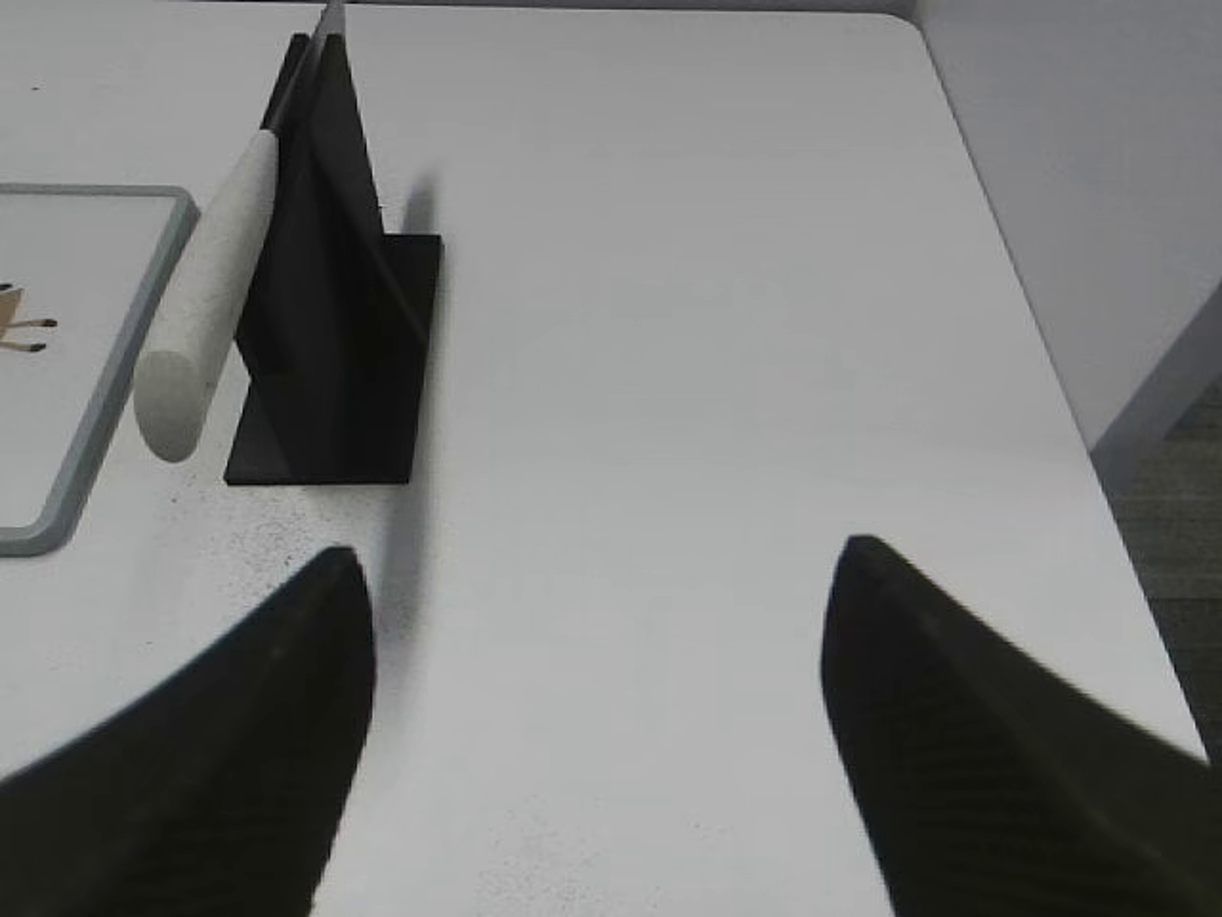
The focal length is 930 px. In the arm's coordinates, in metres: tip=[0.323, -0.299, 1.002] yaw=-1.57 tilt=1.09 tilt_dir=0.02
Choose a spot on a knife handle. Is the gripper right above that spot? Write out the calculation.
Knife handle: pixel (197, 316)
Where the gripper would land: below the picture
Gap right in the picture: about -0.114 m
Gap up in the picture: about 0.133 m
Picture right, in the arm's axes = (cos(yaw), sin(yaw)) = (cos(-1.57), sin(-1.57)) = (0.001, -1.000)
Picture up, in the arm's axes = (-sin(yaw), cos(yaw)) = (1.000, 0.001)
Move = gap right * picture right + gap up * picture up = -0.114 * (0.001, -1.000) + 0.133 * (1.000, 0.001) = (0.133, 0.114) m
New position = tip + move = (0.323, -0.299) + (0.133, 0.114) = (0.456, -0.185) m
Distance to move = sqrt(0.133^2 + 0.114^2) = 0.175 m
Lined up (within 0.02 m)? 0.175 >= 0.02, so no
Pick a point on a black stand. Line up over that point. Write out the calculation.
Black stand: pixel (337, 319)
Where the gripper would land: below the picture
Gap right in the picture: about -0.114 m
Gap up in the picture: about 0.224 m
Picture right, in the arm's axes = (cos(yaw), sin(yaw)) = (cos(-1.57), sin(-1.57)) = (0.001, -1.000)
Picture up, in the arm's axes = (-sin(yaw), cos(yaw)) = (1.000, 0.001)
Move = gap right * picture right + gap up * picture up = -0.114 * (0.001, -1.000) + 0.224 * (1.000, 0.001) = (0.224, 0.114) m
New position = tip + move = (0.323, -0.299) + (0.224, 0.114) = (0.547, -0.185) m
Distance to move = sqrt(0.224^2 + 0.114^2) = 0.251 m
Lined up already (within 0.02 m)? 0.251 >= 0.02, so no
